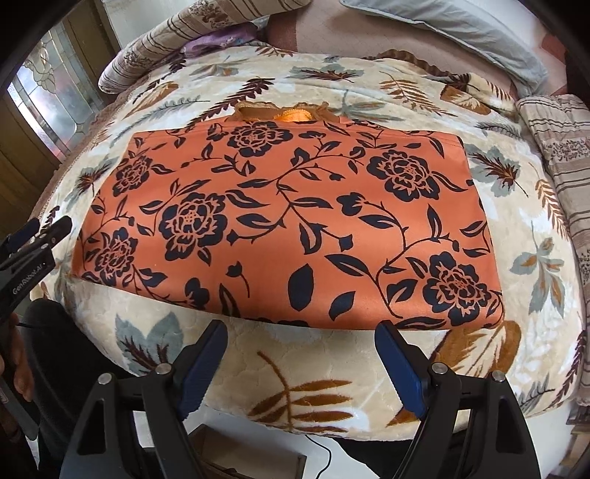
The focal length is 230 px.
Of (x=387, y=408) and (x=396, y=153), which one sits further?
(x=396, y=153)

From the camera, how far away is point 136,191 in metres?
0.212

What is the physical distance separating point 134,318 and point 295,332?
0.171 metres

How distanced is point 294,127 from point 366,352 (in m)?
0.257

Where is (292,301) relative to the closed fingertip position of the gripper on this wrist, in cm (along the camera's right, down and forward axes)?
(-0.6, -0.7, 2.6)

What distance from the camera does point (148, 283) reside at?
6.52 inches

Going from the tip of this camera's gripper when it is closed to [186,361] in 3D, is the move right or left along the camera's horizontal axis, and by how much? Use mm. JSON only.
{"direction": "left", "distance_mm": 45}

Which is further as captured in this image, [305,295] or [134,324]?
[134,324]

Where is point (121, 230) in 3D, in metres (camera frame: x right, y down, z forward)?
(-0.202, -0.033, 0.198)

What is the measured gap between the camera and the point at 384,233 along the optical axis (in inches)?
6.88

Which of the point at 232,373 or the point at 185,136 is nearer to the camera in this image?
the point at 232,373

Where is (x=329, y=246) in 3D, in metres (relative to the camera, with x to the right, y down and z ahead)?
(0.024, -0.010, 0.173)

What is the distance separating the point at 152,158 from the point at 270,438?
2.264ft

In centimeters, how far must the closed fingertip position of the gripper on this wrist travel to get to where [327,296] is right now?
3.3

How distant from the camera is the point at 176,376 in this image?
6.6 centimetres

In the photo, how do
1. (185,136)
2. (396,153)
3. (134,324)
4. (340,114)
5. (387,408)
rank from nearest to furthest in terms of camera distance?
(387,408) → (134,324) → (396,153) → (185,136) → (340,114)

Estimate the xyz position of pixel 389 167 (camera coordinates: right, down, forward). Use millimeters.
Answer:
(92, -93, 202)

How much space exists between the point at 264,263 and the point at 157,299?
0.104 meters

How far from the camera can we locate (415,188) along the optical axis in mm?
190

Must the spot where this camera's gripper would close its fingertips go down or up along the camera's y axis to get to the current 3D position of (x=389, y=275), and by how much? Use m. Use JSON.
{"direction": "up", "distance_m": 0.024}

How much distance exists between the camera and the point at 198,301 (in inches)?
6.34

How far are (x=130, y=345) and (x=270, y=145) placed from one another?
271mm

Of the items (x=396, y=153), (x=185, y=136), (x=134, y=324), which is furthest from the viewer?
(x=185, y=136)

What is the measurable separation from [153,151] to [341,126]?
0.256m

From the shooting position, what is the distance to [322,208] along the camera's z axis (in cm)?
18.4

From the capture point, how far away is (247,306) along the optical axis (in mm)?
157

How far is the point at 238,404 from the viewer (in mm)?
165
